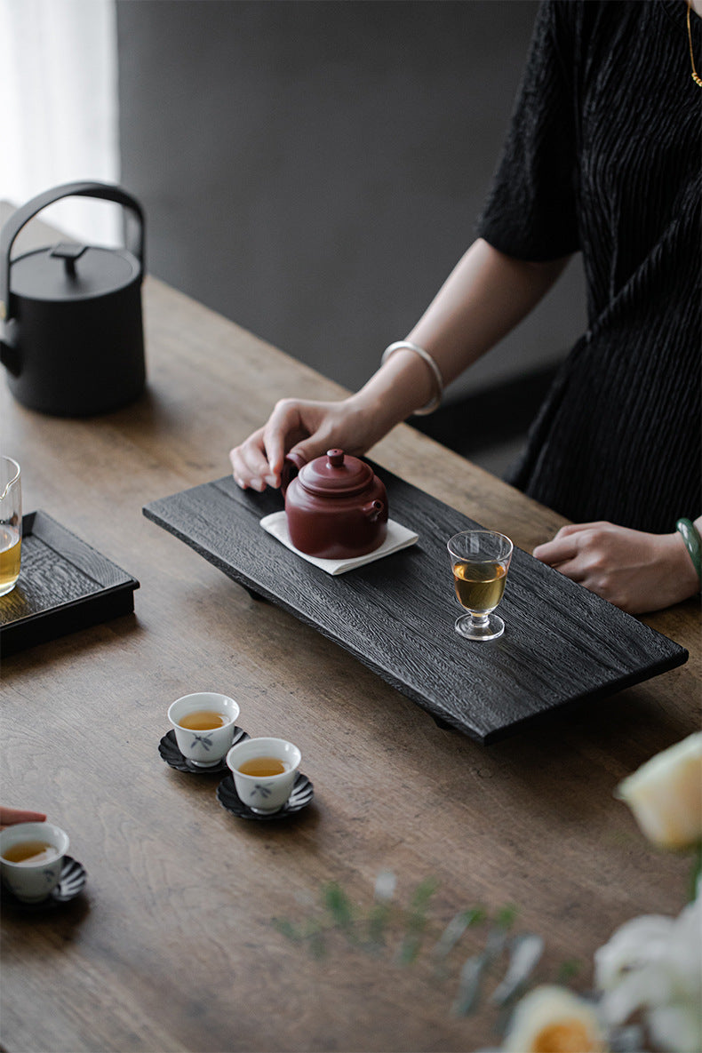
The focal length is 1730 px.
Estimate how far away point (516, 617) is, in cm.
148.4
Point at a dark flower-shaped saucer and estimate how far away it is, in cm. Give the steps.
Pixel: (283, 813)
Edges: (219, 801), (314, 795)
Size in pixels = √((314 − 219)² + (801 − 795)²) = 95 px
Actual size ≈ 7.4 cm
Distance = focal length × actual size / size in pixels = 1730 × 7.4 / 95 = 134.8 cm
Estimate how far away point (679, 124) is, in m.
1.648
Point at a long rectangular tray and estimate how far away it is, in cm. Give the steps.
Pixel: (426, 612)
Edges: (143, 511), (674, 666)
Size in pixels = √((674 − 143)² + (666 − 511)²) = 553 px
Actual size ≈ 47.2 cm
Distance = focal length × actual size / size in pixels = 1730 × 47.2 / 553 = 147.7 cm
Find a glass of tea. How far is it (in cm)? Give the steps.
Pixel: (480, 580)
Edges: (480, 530), (480, 639)
Size in pixels = 639 − 530 = 109 px
Actual size ≈ 9.3 cm
Distance = focal length × actual size / size in pixels = 1730 × 9.3 / 109 = 147.6 cm
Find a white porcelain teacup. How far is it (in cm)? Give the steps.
Pixel: (264, 772)
Edges: (263, 813), (266, 738)
Size in pixels = √((266 − 263)² + (813 − 738)²) = 75 px
Actual size ≈ 5.8 cm
Distance = focal length × actual size / size in pixels = 1730 × 5.8 / 75 = 133.8 cm
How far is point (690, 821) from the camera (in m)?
0.982
